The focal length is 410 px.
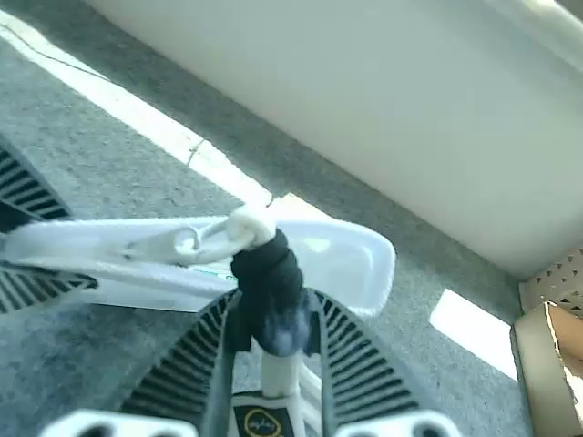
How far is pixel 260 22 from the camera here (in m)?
0.468

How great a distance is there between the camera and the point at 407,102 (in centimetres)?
47.1

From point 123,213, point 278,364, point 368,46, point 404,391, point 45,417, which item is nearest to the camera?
point 404,391

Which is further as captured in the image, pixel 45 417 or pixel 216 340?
pixel 45 417

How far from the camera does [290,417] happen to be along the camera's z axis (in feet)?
0.368

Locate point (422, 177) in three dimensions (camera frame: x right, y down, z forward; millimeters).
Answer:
(152, -52, 520)

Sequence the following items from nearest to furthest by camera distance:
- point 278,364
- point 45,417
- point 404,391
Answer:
point 404,391 → point 278,364 → point 45,417

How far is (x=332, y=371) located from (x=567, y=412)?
0.391 metres

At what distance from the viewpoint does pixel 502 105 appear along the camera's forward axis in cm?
44.4

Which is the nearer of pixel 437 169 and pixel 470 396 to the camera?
pixel 470 396

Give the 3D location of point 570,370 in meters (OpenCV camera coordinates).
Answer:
(0.319, 0.179, 0.486)

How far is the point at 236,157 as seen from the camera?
453 millimetres

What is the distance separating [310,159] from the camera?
0.519 metres

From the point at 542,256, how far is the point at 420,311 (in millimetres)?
222

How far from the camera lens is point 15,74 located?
38.2cm

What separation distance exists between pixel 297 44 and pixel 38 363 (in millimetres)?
395

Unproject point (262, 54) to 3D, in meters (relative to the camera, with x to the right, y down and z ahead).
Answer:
(-0.047, -0.196, 0.488)

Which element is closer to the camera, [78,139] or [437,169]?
[78,139]

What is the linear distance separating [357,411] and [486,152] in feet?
1.520

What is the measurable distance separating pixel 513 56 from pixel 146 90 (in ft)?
1.271

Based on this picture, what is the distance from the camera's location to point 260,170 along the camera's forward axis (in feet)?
1.503

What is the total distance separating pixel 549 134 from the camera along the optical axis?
446mm

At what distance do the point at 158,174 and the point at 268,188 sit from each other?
0.379 ft
